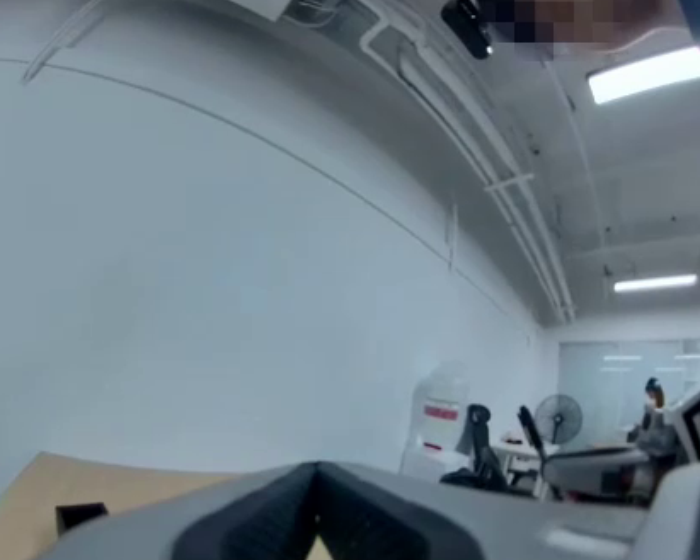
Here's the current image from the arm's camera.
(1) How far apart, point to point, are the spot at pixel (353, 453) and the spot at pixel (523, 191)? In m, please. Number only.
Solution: 2.316
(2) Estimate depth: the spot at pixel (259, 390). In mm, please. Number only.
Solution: 861
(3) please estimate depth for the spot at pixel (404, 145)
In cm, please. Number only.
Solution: 202.2
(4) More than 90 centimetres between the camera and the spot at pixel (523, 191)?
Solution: Yes
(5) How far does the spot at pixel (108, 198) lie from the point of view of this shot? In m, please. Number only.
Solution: 0.666
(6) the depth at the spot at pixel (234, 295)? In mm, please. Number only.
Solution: 894
